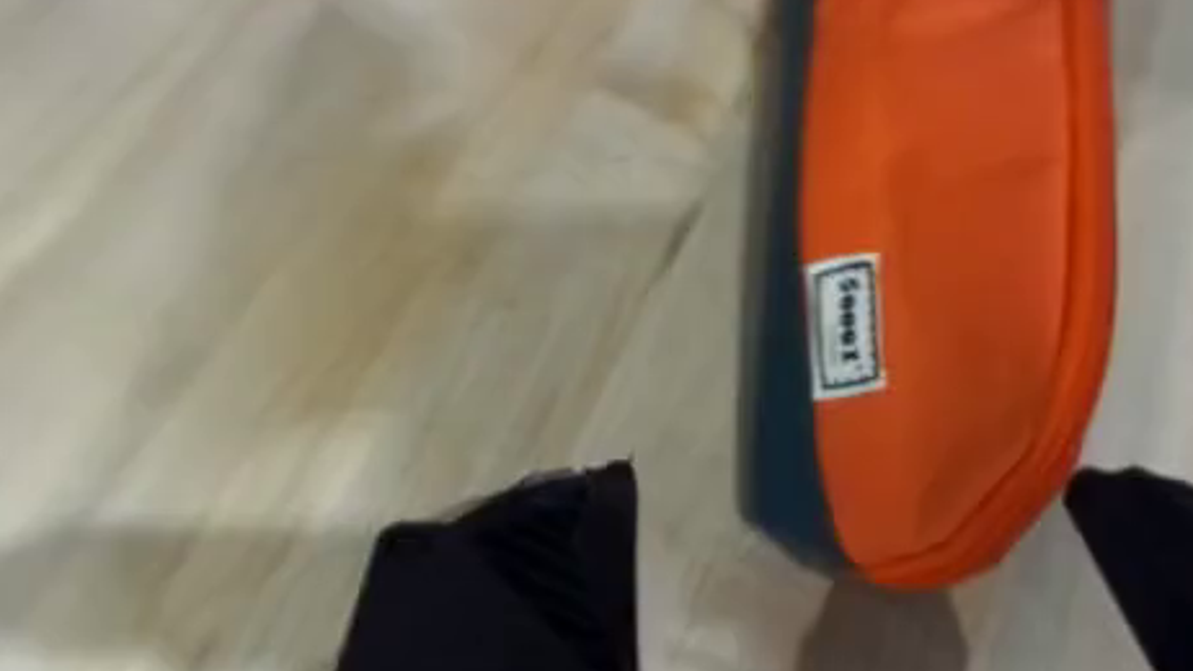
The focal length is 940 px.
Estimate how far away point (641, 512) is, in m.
0.260
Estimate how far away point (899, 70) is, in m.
0.248
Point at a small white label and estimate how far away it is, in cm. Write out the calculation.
Position in the image: (845, 331)
Endpoints: (840, 258), (849, 397)
Apparent size = sqrt((849 - 840)**2 + (397 - 258)**2) = 139 px
True size ~ 3.7 cm
Distance from the camera = focal length * true size / apparent size = 940 * 3.7 / 139 = 25.0 cm
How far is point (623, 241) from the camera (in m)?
0.280
